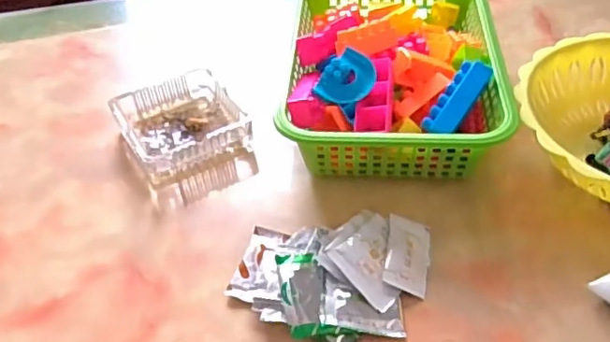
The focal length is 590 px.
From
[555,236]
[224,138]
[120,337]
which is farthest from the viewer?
[224,138]

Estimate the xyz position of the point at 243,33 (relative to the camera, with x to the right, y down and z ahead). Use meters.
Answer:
(-0.086, -0.193, 0.828)

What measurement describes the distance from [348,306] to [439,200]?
0.505 feet

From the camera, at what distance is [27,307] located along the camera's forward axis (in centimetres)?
50.5

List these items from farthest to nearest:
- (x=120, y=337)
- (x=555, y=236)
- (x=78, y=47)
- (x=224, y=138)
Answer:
(x=78, y=47) > (x=224, y=138) > (x=555, y=236) > (x=120, y=337)

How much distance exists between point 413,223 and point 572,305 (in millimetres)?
144

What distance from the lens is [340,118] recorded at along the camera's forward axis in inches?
22.81

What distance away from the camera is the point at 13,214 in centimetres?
58.5

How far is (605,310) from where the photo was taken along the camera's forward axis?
0.468 metres

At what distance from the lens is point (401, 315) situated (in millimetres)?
480

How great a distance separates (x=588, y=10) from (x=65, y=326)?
73.5cm

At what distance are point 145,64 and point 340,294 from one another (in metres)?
0.436

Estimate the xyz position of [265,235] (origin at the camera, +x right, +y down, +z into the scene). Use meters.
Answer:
(-0.036, 0.059, 0.540)

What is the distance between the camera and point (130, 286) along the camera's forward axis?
51.7cm

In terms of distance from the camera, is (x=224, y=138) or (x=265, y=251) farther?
(x=224, y=138)

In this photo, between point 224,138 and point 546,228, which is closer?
point 546,228

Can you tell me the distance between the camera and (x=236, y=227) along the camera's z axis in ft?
1.820

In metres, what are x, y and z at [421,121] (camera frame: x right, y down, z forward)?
(0.108, -0.046, 0.548)

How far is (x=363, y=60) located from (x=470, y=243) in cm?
19.4

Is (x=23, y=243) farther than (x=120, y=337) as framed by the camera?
Yes

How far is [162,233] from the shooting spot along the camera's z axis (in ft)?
1.833

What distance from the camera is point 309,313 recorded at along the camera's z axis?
464 millimetres

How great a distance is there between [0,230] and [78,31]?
1.174 feet
